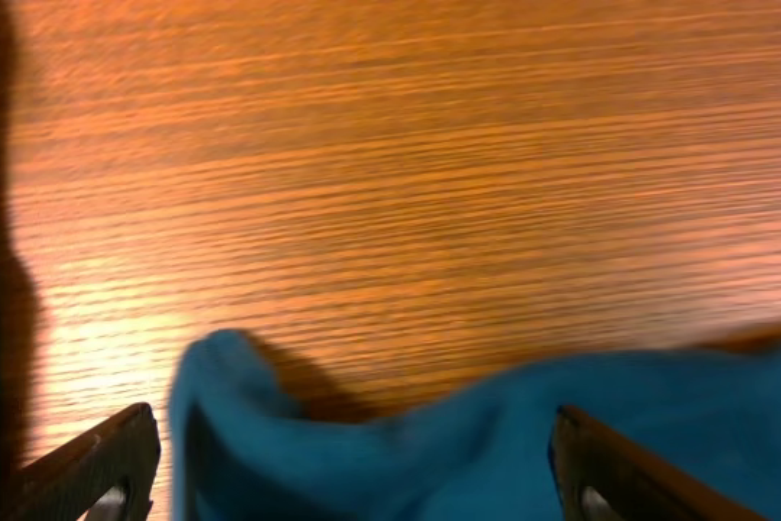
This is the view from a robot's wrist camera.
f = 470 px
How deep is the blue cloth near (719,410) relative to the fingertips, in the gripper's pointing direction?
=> 2.9 cm
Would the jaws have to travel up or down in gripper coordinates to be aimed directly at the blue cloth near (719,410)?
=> down
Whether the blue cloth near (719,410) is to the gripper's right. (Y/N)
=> Y
